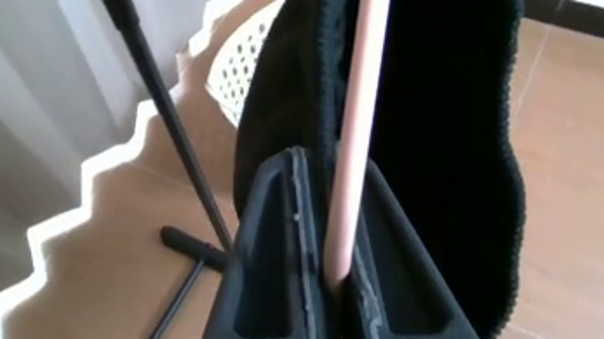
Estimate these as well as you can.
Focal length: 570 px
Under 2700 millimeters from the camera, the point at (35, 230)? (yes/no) yes
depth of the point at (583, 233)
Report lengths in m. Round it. 1.24 meters
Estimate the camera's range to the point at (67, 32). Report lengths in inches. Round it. 40 inches
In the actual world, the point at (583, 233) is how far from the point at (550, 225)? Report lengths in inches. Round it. 3 inches
